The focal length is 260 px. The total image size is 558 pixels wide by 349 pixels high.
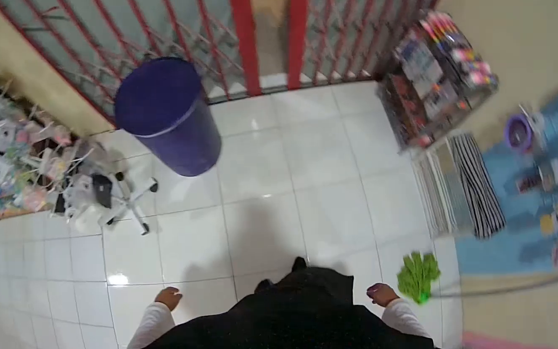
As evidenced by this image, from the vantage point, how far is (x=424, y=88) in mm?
1033

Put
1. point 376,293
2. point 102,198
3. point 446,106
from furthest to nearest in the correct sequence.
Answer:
point 446,106 > point 102,198 > point 376,293

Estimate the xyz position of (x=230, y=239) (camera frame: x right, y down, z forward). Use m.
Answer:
(-0.248, 0.338, 1.301)

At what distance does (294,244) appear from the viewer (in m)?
1.298

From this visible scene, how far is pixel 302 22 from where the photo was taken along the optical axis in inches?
44.31

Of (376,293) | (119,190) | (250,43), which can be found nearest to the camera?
(376,293)

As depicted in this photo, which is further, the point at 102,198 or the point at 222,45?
the point at 222,45

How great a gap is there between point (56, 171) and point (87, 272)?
38.79 inches

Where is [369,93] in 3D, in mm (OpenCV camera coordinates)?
(601, -515, 1556)

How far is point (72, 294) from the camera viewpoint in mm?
1139

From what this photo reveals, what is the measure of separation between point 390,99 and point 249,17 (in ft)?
3.254

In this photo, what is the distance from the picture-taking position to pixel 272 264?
4.147 feet

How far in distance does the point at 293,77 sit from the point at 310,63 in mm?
134

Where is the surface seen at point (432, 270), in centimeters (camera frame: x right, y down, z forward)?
(92.7, 54.8, 125.4)

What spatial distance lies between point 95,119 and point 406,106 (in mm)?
1867

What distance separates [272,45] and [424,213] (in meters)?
1.751

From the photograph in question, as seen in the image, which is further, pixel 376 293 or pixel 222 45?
pixel 222 45

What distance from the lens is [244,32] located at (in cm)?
108.6

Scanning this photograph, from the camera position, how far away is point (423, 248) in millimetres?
1293

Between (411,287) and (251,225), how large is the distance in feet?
3.204

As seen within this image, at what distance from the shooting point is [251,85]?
139.9cm

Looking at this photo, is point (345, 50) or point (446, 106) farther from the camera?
point (345, 50)

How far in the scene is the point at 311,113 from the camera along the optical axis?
155.4 cm
